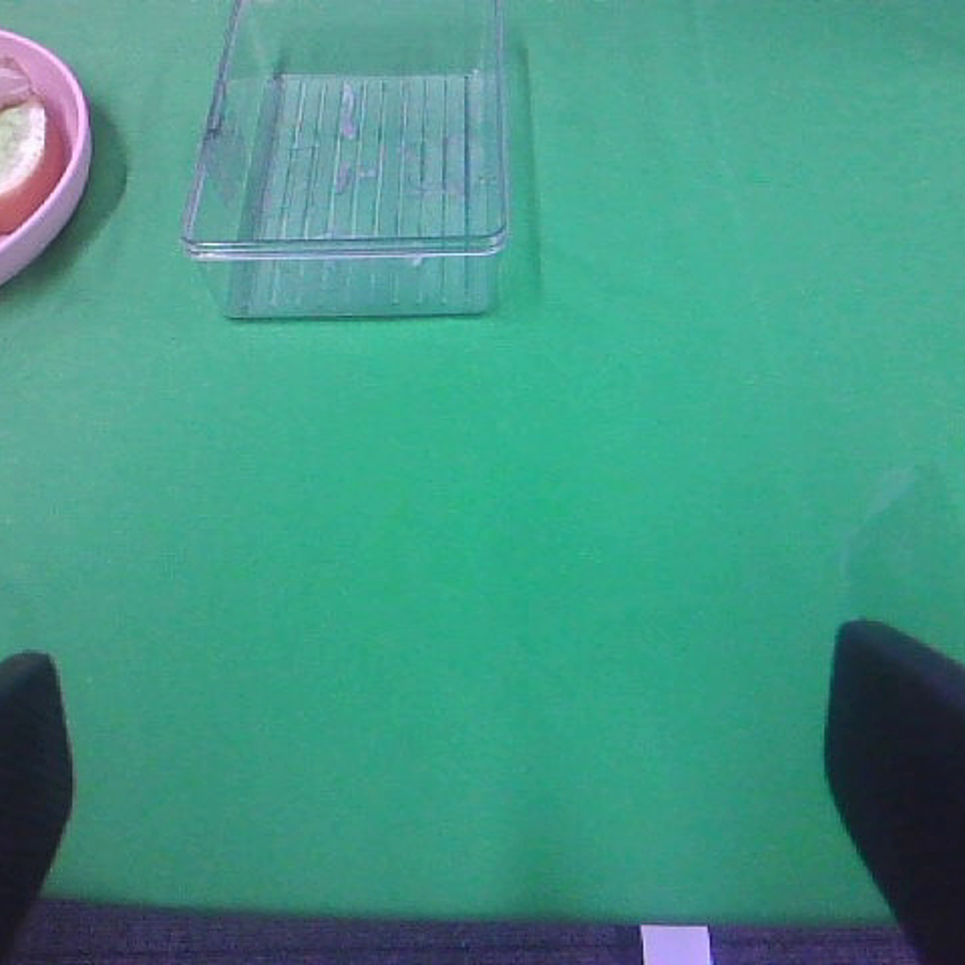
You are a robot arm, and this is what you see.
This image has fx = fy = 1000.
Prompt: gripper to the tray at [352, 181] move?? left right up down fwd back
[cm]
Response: Left by 3.0 cm, up by 1.9 cm and forward by 39.5 cm.

